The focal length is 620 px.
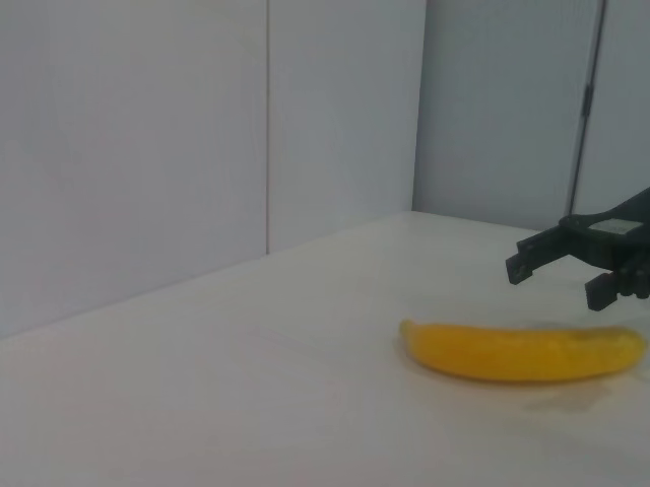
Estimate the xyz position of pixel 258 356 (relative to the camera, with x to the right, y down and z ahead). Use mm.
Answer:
(-48, 88, 494)

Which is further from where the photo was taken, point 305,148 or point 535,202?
point 535,202

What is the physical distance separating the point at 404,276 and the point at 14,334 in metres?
0.404

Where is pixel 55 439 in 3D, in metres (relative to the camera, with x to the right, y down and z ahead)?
(-0.157, 0.116, 0.373)

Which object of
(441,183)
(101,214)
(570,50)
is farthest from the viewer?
(441,183)

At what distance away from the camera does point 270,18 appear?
698 mm

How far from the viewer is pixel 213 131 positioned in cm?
65.5

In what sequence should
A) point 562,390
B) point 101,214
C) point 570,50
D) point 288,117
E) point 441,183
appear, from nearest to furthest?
point 562,390, point 101,214, point 288,117, point 570,50, point 441,183

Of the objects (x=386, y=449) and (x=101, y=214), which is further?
(x=101, y=214)

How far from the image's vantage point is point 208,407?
0.416 meters

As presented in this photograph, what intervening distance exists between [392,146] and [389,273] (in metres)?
0.336

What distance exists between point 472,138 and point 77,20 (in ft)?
2.212

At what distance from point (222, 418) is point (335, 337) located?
15.6 centimetres

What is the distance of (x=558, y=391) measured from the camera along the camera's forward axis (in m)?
0.454

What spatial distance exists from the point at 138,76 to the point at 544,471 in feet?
1.500

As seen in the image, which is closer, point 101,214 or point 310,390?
point 310,390

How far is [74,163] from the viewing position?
1.728 feet

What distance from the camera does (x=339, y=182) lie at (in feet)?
2.886

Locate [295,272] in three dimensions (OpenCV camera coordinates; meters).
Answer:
(-0.027, 0.030, 0.711)

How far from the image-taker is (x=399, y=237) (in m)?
0.892

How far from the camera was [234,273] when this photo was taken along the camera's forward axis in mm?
696

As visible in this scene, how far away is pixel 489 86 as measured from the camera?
3.212 ft

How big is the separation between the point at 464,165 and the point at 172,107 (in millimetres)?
574
